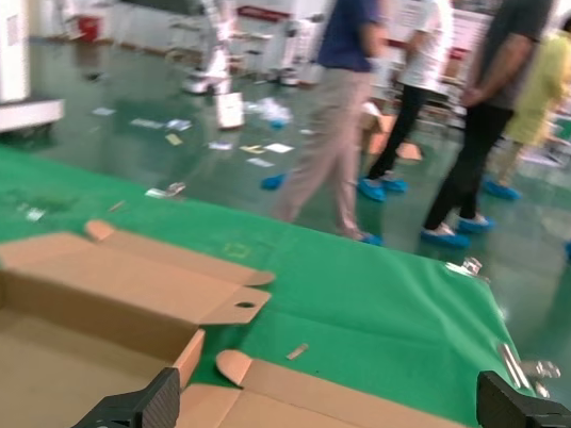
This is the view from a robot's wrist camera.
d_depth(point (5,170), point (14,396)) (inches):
17
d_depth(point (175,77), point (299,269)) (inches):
216
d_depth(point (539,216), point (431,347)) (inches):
114
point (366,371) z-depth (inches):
19
